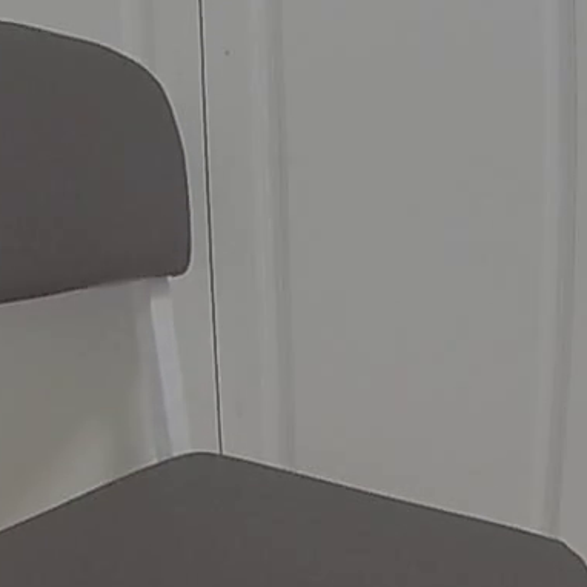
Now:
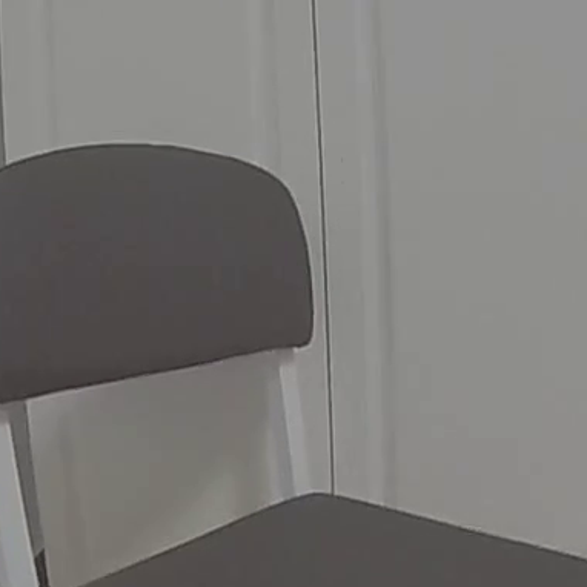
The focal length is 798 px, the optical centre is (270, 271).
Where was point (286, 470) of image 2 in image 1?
[163, 424]
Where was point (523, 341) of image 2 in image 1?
[442, 271]
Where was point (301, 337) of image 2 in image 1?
[177, 263]
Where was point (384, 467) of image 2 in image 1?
[281, 420]
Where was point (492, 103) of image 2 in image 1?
out of view
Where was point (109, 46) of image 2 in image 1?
out of view
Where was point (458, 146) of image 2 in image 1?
[367, 39]
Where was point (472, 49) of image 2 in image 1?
out of view
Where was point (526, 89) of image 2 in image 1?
out of view
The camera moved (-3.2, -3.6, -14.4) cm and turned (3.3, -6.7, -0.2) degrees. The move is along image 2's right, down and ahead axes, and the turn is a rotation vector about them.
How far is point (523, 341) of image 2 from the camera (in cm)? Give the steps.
Same point in image 1: (442, 271)
Lens distortion: too large to triangulate
Depth ≈ 87.9 cm
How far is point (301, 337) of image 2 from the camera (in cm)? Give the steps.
Same point in image 1: (177, 263)
Lens distortion: small
Corrected for the turn = (177, 263) rotated by (-3.3, 6.7, 0.2) degrees = (271, 309)
Parallax in x = 271 - 301 = -30 px
Pixels from centre = 271 - 270 = 1 px
Depth = (focal length * move right - pixels from centre * move ahead) / parallax = (798 * (-3.2) - 1 * (-14.4)) / (-30) = (-2553.6 - (-14.4)) / (-30) = -2539.2 / (-30) = 84.6 cm
